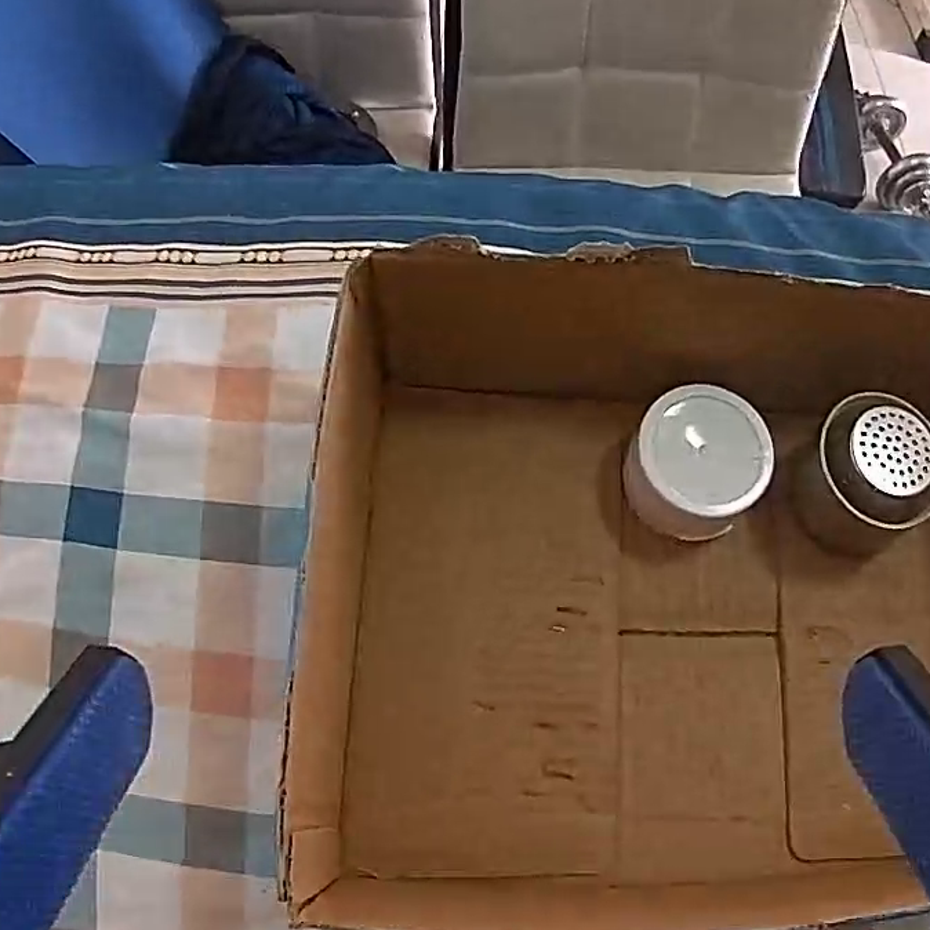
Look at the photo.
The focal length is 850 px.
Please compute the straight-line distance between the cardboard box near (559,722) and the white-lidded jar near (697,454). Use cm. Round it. Looks like 12 cm.
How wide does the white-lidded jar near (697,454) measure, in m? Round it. Around 0.06 m across.
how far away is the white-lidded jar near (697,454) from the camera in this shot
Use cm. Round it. 35 cm, roughly.
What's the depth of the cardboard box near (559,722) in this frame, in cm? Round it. The cardboard box near (559,722) sits about 33 cm away.
